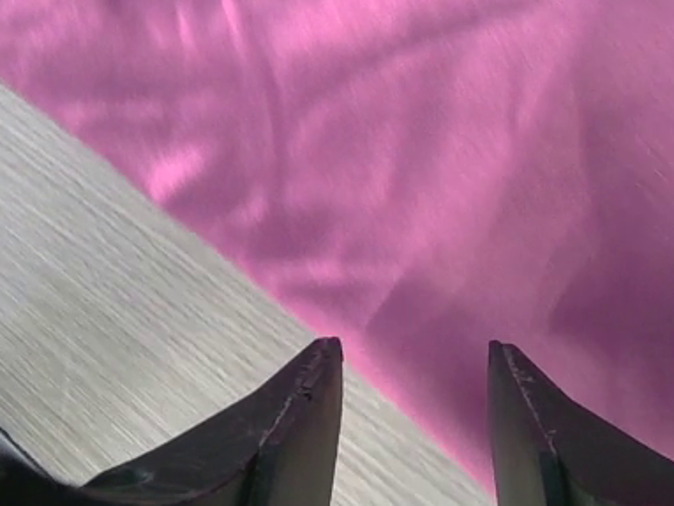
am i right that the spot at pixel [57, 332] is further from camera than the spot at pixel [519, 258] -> yes
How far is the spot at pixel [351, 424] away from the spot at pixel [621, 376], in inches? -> 3.2
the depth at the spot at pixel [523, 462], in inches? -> 3.7
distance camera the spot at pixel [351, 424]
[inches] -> 7.8
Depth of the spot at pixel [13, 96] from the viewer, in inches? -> 10.1
